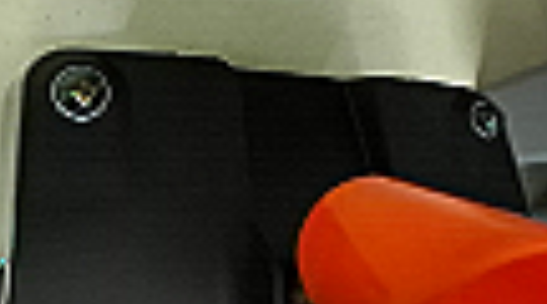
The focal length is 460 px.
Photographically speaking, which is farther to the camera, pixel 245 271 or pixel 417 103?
pixel 417 103

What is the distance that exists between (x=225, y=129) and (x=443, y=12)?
846 millimetres

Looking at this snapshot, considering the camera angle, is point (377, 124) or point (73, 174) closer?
point (73, 174)

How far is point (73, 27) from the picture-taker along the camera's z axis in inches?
29.00

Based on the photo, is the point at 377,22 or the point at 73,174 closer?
the point at 73,174

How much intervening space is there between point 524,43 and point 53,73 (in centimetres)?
120.7

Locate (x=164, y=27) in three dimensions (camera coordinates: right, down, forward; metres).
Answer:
(-0.197, -0.224, 0.806)

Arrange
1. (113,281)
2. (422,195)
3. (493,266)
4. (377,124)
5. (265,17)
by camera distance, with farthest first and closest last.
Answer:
(265,17) > (377,124) > (113,281) > (422,195) > (493,266)

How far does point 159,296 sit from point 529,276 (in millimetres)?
346

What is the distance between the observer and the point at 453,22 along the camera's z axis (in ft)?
3.734

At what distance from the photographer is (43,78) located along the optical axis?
42.5 cm

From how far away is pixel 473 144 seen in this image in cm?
66.3

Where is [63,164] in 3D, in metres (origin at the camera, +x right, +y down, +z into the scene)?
(-0.196, 0.012, 0.418)

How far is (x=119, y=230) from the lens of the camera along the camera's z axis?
42.5cm

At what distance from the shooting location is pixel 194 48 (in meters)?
0.825

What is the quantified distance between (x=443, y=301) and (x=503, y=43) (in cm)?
125.9

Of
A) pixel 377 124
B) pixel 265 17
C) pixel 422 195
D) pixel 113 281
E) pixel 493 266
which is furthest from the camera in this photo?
pixel 265 17

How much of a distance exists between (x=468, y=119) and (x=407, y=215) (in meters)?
0.570

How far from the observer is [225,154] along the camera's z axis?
0.483m

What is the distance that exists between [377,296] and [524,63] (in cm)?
128.5

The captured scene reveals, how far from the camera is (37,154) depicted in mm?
410

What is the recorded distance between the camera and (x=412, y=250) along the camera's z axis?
0.132 meters

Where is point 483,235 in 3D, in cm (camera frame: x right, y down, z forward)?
(5.6, 2.2, 12.8)
